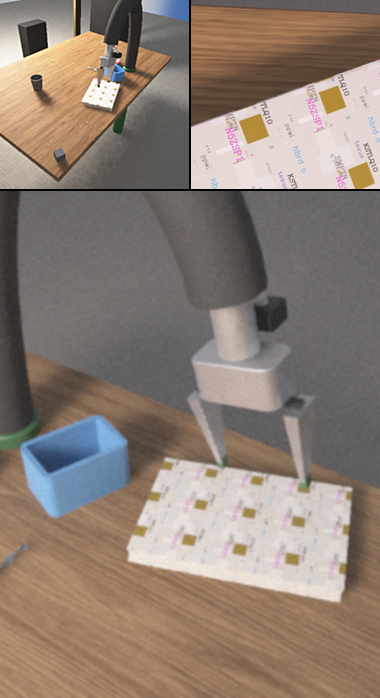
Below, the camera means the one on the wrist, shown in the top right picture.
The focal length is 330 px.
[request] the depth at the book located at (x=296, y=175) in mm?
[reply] 220 mm
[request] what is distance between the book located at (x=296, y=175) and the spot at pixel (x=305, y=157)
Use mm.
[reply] 14 mm
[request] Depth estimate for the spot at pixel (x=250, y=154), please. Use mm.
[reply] 219 mm
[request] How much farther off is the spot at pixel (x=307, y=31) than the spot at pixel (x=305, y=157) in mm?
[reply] 35 mm
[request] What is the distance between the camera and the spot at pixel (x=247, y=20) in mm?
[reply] 255 mm
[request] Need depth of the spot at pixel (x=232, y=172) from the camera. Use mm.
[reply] 216 mm
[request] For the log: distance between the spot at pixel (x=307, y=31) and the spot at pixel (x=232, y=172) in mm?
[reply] 120 mm
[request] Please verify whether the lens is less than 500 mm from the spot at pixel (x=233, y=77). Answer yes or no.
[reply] Yes
